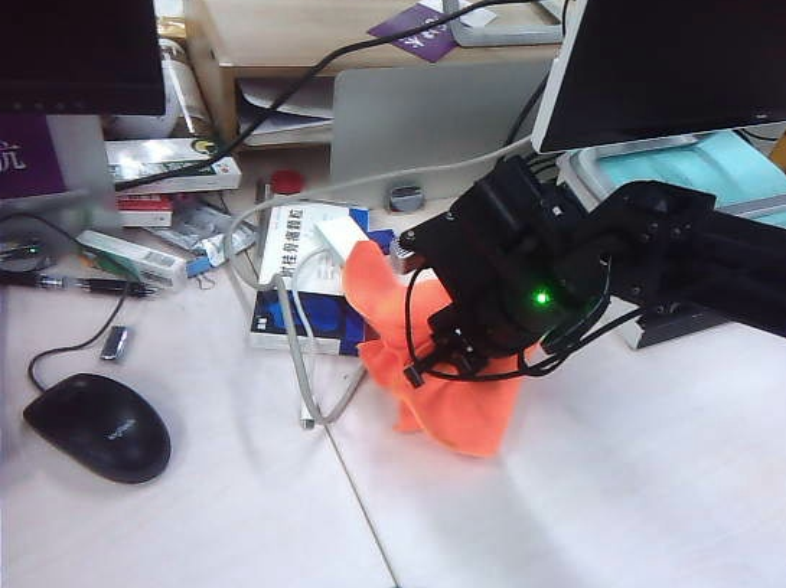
Tap the black mouse located at 91,415 on its left side, camera view. Does the black mouse located at 91,415 end up farther or closer, relative to the monitor located at 652,65?
Answer:
Closer
Suppose a gust pushed the black mouse located at 91,415 leftward in the camera's view. Would that bring it nearer to the monitor located at 652,65 side to side?
Answer:
No
